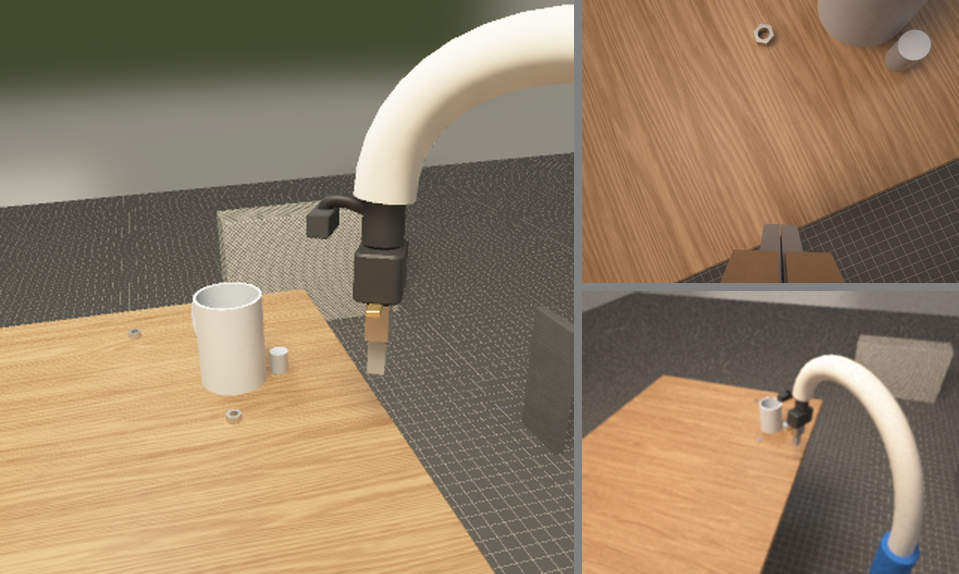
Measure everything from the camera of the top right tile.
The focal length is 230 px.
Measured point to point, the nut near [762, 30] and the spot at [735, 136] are 10 cm apart.
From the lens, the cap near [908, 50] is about 17 cm away.
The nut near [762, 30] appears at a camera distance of 21 cm.
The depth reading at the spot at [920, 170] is 19 cm.
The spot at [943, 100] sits 19 cm from the camera.
